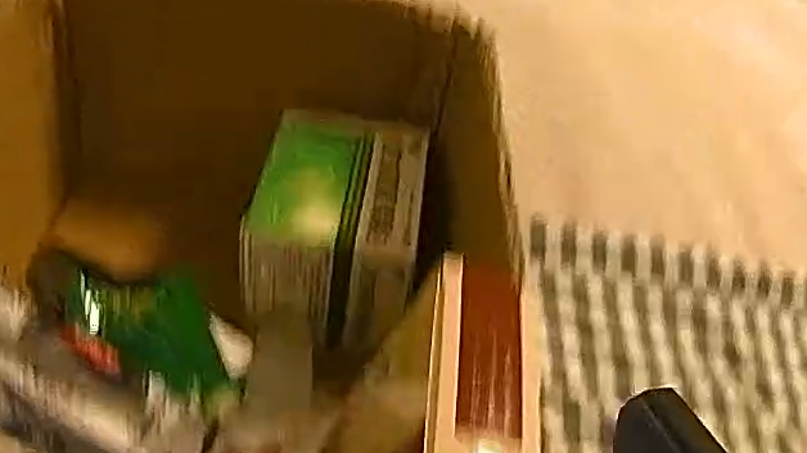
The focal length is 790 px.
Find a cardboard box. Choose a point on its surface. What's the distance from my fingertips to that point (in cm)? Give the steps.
Where the fingertips would meet: at (286, 370), depth ≈ 13.1 cm
Cardboard box: at (328, 235), depth ≈ 31.7 cm
Ahead = object depth − fingertip depth = 31.7 − 13.1 = 18.6 cm
Right of the fingertips ≈ 1.7 cm
Down from the fingertips ≈ -0.6 cm
Distance = √(ahead² + right² + down²) = √(18.6² + 1.7² + (-0.6)²) = 18.7 cm
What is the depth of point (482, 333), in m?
0.179
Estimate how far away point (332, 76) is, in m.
0.374
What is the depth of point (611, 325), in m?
0.381
